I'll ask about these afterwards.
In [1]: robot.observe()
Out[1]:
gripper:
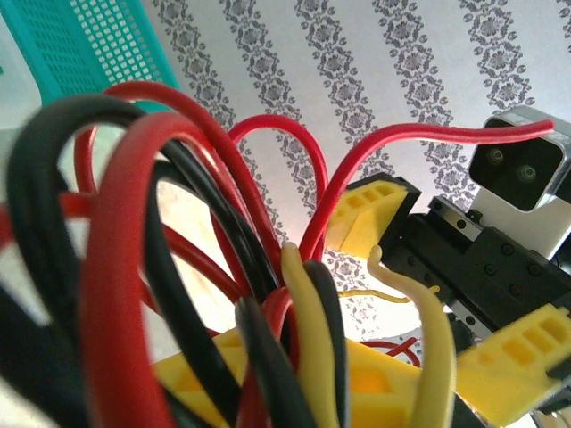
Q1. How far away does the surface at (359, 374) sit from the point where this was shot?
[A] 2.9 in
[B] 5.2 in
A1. A

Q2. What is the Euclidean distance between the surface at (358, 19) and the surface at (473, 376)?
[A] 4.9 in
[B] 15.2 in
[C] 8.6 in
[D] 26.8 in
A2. D

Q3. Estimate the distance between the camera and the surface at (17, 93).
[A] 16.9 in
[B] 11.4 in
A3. B

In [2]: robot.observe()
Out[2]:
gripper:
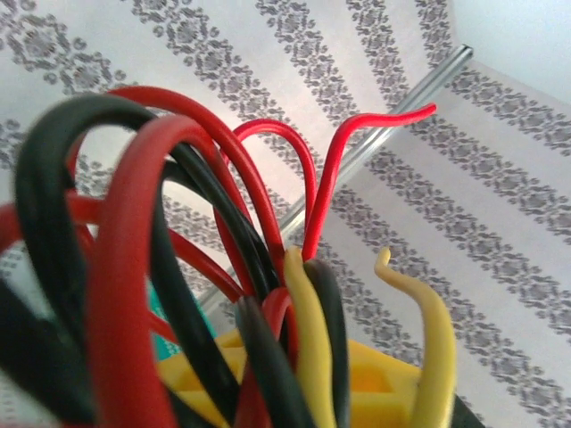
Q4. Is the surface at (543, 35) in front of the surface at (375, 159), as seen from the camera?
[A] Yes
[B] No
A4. A

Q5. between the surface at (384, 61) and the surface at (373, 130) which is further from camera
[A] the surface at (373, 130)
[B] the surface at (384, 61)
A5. A

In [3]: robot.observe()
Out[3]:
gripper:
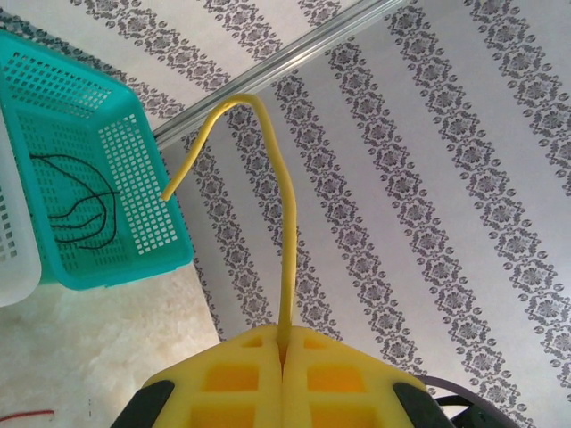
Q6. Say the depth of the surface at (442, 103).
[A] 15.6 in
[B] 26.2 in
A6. B

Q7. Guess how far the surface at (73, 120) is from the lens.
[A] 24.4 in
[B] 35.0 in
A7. A

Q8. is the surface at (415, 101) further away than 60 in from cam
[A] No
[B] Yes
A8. A

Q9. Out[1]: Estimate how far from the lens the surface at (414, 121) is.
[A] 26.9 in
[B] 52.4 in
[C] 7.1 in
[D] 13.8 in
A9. A

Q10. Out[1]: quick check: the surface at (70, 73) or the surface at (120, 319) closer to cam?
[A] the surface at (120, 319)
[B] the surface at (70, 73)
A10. A

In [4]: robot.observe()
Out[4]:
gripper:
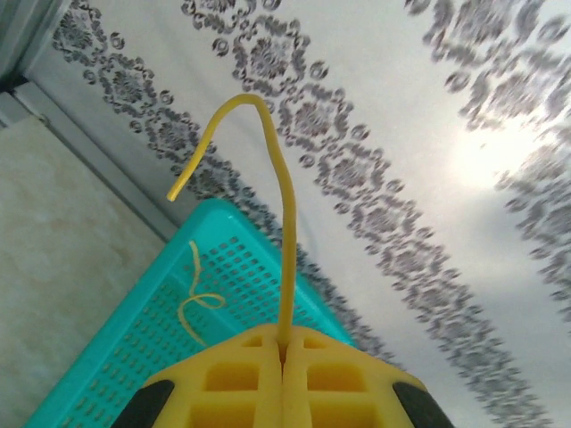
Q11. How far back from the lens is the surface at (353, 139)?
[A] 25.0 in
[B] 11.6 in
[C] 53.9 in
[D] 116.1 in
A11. B

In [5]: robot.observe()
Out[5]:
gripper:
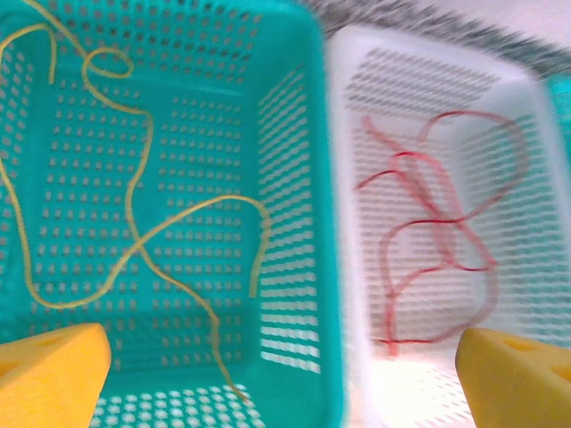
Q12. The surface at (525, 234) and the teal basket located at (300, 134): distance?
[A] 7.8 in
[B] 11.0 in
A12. B

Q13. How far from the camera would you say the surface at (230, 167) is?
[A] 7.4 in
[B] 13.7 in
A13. B

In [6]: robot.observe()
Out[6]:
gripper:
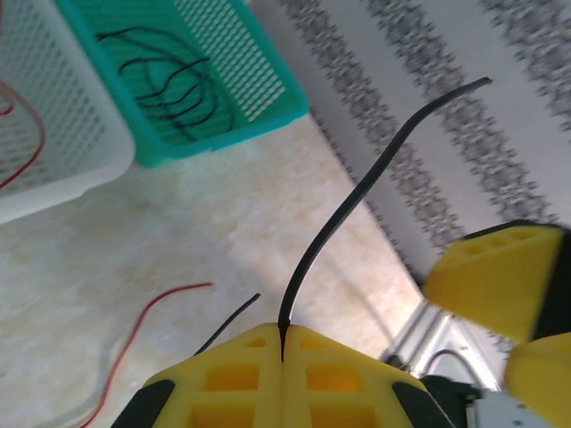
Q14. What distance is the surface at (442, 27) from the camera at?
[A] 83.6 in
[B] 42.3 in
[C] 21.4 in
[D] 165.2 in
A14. C

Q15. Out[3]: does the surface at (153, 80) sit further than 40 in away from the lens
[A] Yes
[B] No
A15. B

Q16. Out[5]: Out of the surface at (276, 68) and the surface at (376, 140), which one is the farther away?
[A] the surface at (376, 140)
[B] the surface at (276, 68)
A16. A

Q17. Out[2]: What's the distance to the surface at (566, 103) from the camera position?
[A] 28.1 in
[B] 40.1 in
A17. A

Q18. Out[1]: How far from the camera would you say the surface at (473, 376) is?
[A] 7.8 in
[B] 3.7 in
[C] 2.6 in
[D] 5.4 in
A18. D

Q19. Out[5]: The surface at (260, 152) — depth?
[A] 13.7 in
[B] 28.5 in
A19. A

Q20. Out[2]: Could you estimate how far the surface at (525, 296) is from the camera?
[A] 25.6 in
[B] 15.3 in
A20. A

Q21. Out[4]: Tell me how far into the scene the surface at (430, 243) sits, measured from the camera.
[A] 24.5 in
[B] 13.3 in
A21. B

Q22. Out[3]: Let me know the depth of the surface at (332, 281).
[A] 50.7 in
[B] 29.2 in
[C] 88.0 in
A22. B

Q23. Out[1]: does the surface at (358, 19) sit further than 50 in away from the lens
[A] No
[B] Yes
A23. A

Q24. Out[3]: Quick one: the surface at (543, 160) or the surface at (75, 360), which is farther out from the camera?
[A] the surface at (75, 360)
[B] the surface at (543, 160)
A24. B

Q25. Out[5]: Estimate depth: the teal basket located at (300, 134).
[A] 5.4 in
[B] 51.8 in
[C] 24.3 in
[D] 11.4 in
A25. D

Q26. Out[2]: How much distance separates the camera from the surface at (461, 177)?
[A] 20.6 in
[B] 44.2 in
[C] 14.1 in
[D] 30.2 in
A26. D

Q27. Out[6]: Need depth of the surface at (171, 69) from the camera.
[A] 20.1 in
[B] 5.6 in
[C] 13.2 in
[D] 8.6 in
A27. A

